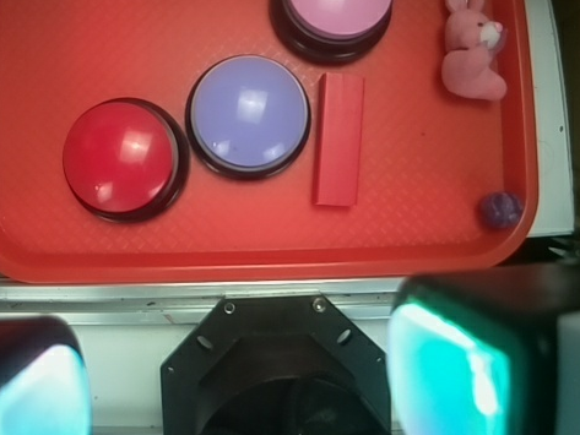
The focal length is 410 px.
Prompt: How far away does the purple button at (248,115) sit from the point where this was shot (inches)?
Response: 9.7 inches

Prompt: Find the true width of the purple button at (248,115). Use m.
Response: 0.076 metres

